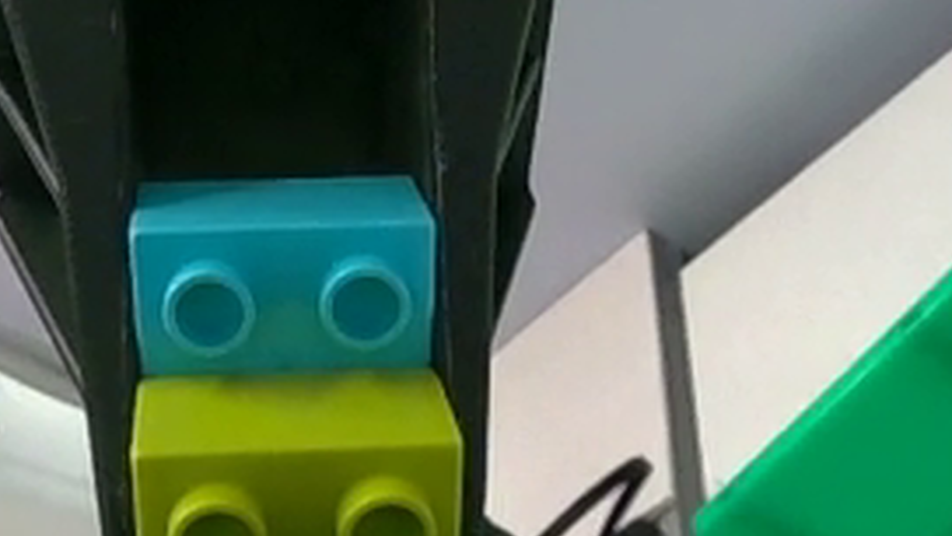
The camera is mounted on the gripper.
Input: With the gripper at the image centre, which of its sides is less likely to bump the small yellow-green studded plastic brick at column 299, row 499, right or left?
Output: right
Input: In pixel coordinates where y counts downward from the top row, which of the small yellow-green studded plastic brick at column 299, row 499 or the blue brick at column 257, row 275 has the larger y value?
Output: the small yellow-green studded plastic brick
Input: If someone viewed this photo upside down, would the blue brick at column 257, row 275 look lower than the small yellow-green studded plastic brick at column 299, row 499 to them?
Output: yes
